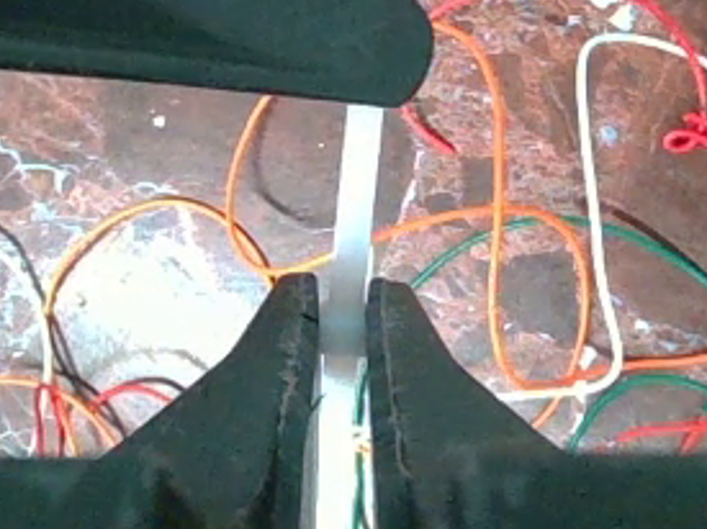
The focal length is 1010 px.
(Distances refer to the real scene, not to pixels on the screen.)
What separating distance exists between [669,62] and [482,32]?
0.049m

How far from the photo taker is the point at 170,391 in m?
0.314

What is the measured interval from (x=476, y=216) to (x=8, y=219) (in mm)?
154

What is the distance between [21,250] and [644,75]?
7.84 inches

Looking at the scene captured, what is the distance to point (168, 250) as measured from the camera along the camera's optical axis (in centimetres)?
30.7

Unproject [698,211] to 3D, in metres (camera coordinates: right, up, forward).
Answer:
(0.087, 0.014, 0.254)

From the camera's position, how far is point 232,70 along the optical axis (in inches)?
5.01

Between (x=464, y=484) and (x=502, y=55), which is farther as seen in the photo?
(x=502, y=55)

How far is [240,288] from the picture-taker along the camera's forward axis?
301 mm

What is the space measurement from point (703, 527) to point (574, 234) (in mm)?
238

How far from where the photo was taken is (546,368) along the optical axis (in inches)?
10.75

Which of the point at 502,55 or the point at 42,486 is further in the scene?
the point at 502,55

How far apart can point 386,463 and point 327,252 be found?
205 millimetres

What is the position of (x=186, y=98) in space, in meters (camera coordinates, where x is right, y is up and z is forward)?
(-0.050, 0.050, 0.298)

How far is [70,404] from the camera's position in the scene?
327 millimetres

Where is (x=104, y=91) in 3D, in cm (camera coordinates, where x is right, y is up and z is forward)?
(-7.7, 5.4, 30.7)

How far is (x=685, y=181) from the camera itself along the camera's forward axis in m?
0.254

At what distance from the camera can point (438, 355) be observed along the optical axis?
110mm

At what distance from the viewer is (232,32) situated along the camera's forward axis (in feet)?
0.415

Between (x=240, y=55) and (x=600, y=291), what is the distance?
6.39 inches
